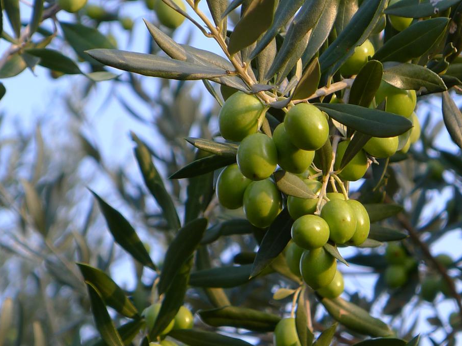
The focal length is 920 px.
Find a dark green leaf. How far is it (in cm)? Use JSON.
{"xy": [154, 65], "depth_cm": 35.1}
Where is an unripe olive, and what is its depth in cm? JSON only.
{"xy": [262, 203], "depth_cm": 37.8}
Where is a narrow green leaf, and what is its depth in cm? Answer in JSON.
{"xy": [155, 183], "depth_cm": 51.7}
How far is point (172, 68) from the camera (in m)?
0.352
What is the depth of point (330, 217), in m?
0.368
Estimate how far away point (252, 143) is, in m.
0.353
